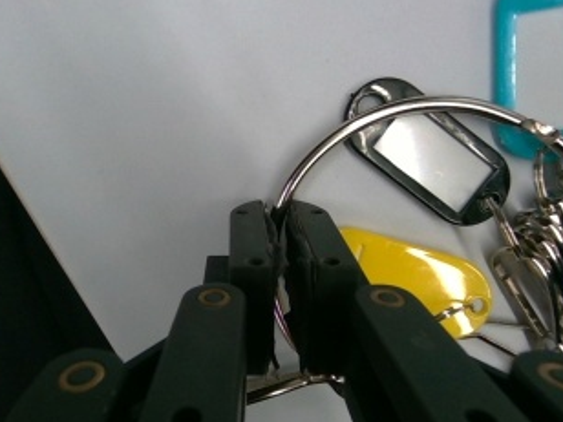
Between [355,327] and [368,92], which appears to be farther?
[368,92]

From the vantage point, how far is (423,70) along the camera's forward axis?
0.106 meters

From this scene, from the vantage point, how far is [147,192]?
108 mm

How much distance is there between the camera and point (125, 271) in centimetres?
11.1

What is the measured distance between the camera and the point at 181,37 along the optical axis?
101mm

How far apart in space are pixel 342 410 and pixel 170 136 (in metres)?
0.095

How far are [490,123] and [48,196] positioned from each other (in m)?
0.120

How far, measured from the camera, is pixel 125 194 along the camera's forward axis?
0.107m

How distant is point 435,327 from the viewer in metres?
0.063

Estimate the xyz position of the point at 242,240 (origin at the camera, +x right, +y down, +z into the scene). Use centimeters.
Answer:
(-0.8, 0.6, 8.0)

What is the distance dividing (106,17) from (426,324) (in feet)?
0.336

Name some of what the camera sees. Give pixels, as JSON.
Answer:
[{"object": "key ring", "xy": [381, 112]}]

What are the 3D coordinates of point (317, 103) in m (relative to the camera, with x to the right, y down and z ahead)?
(0.009, -0.028, 0.106)

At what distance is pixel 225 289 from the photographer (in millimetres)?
71

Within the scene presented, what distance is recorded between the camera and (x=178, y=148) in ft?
0.348

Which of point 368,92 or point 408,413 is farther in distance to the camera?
point 368,92

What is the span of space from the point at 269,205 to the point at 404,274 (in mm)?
40

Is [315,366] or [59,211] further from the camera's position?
[59,211]
